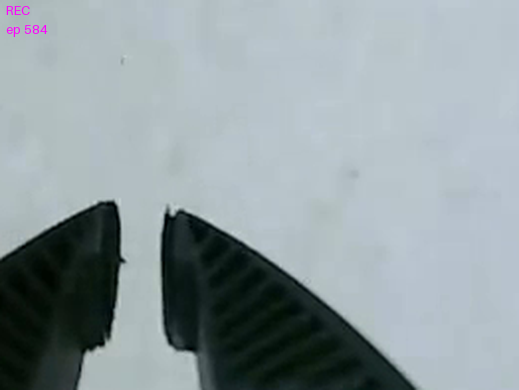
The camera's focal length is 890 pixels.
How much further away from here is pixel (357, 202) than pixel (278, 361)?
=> 12.7 cm
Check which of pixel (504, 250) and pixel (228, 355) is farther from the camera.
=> pixel (504, 250)
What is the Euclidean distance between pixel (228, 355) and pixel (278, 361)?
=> 0.6 cm
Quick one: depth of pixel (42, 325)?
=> 10.6 cm
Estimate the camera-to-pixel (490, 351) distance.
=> 23.9 cm
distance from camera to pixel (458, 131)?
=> 24.8 cm
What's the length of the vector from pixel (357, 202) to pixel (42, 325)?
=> 13.3 cm
